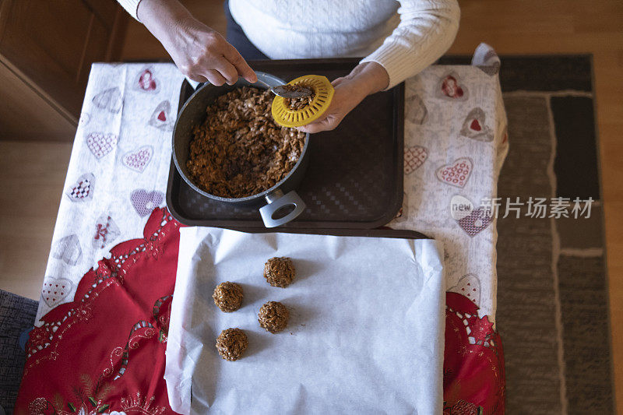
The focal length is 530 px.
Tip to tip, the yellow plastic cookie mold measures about 8.5 cm.
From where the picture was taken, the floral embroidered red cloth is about 80.8 cm away.
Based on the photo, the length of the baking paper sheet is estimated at 38.8 cm.
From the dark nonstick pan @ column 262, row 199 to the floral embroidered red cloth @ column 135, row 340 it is 29.5 cm.
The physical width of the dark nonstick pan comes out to 19.8 cm.
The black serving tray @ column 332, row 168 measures 38.1 cm across.
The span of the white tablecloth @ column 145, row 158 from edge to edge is 70.4 cm.
